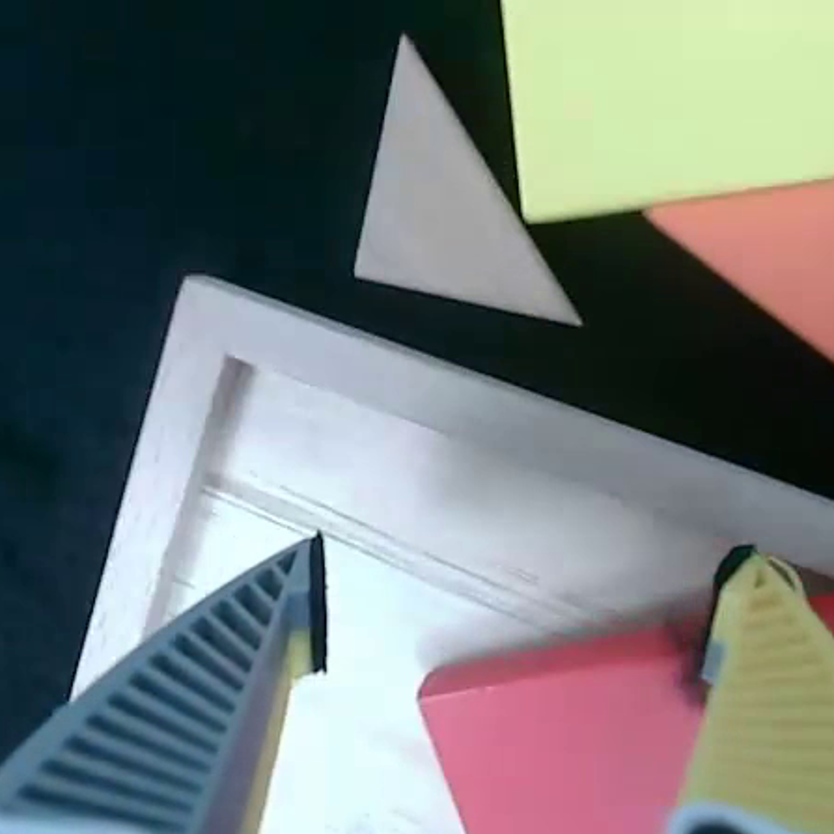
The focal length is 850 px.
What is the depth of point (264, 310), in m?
0.125
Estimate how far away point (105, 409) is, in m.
0.144
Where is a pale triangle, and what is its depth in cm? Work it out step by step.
Pixel: (443, 206)
Edge pixels: (355, 263), (494, 177)
Apparent span = √((494 − 355)² + (263 − 177)²) = 163 px
Actual span ≈ 2.4 cm
Depth = focal length × actual span ÷ apparent span = 850 × 2.4 ÷ 163 = 12.5 cm
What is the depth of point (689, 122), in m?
0.115
